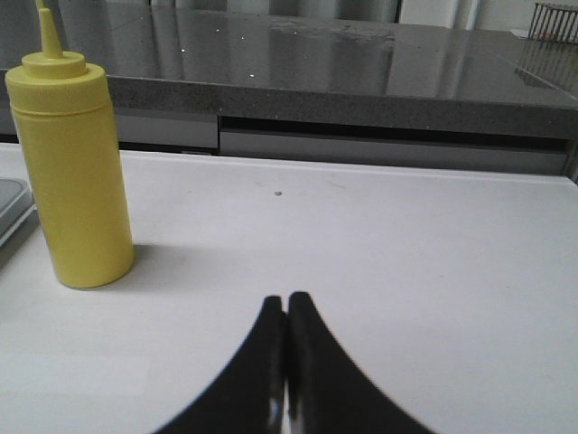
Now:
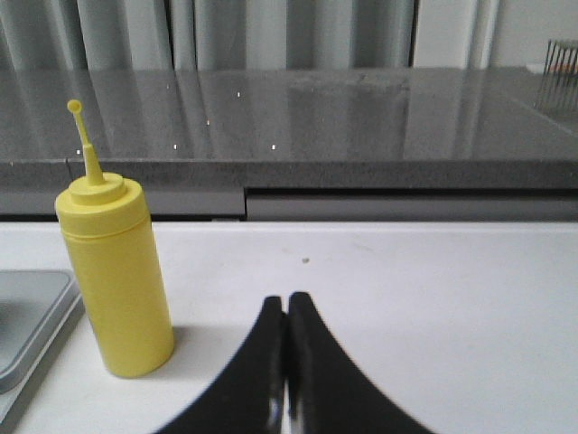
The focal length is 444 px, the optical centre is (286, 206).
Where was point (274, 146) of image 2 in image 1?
[252, 75]
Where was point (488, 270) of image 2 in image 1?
[462, 211]
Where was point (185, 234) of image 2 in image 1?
[152, 161]
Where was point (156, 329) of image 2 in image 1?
[115, 237]
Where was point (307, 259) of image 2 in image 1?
[279, 193]
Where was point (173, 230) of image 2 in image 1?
[140, 156]
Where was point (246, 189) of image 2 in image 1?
[220, 118]
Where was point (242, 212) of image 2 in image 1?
[215, 145]
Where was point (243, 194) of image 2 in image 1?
[217, 125]
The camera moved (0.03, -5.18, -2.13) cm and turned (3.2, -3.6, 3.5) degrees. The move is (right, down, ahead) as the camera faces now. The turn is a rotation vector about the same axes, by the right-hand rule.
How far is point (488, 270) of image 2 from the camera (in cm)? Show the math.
In image 1: (462, 211)
Lens distortion: small
Corrected for the turn = (462, 211) rotated by (-3.2, 3.6, -3.5) degrees = (496, 224)
Shift in y = 224 - 270 = -46 px
Pixels from centre = 224 - 206 = 18 px
Depth = (focal length * move down - pixels from centre * move ahead) / shift = (444 * (-5.18) - 18 * (-2.13)) / (-46) = (-2299.92 - (-38.34)) / (-46) = -2261.58 / (-46) = 49.2 cm
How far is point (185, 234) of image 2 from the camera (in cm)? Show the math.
In image 1: (152, 161)
Lens distortion: small
Corrected for the turn = (152, 161) rotated by (-3.2, 3.6, -3.5) degrees = (181, 194)
Shift in y = 194 - 234 = -40 px
Pixels from centre = 194 - 206 = -12 px
Depth = (focal length * move down - pixels from centre * move ahead) / shift = (444 * (-5.18) - (-12) * (-2.13)) / (-40) = (-2299.92 - 25.56) / (-40) = -2325.48 / (-40) = 58.1 cm
